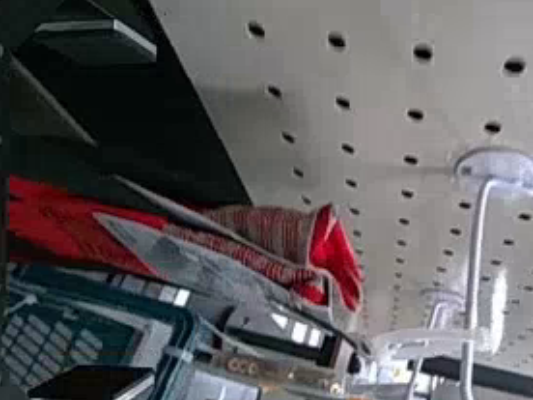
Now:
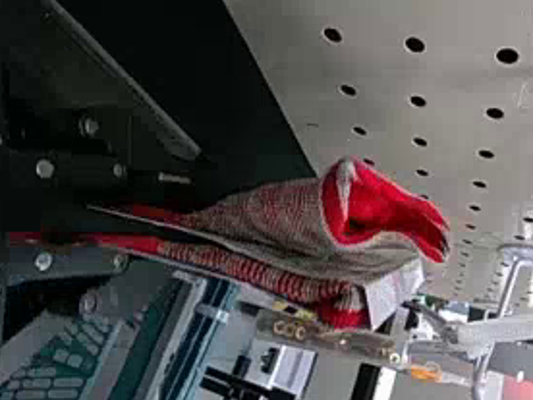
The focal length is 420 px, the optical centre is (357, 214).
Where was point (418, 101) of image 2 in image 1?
[350, 184]
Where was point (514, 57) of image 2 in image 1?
[414, 161]
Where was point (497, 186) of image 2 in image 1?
[414, 245]
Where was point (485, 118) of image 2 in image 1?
[401, 197]
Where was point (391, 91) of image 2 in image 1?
[331, 176]
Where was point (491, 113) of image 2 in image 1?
[404, 193]
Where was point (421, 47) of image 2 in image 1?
[352, 150]
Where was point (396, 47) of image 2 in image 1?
[335, 149]
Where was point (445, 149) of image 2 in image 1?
[373, 217]
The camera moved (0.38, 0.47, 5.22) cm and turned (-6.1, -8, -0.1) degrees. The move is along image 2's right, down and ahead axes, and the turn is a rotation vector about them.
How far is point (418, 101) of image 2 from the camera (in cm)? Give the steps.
In image 1: (350, 184)
Lens distortion: small
Corrected for the turn = (350, 184) rotated by (6.1, 8, 0.1) degrees = (409, 138)
Disparity in y = 138 - 101 = 37 px
Pixels from centre = 138 - 214 = -76 px
Depth = (focal length * move down - pixels from centre * move ahead) / disparity = (420 * 0.47 - (-76) * 5.22) / 37 = (197.4 - (-396.72)) / 37 = 594.12 / 37 = 16.1 cm
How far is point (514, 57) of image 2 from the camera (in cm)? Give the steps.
In image 1: (414, 161)
Lens distortion: small
Corrected for the turn = (414, 161) rotated by (6.1, 8, 0.1) degrees = (477, 113)
Disparity in y = 113 - 57 = 56 px
Pixels from centre = 113 - 214 = -101 px
Depth = (focal length * move down - pixels from centre * move ahead) / disparity = (420 * 0.47 - (-101) * 5.22) / 56 = (197.4 - (-527.22)) / 56 = 724.62 / 56 = 12.9 cm
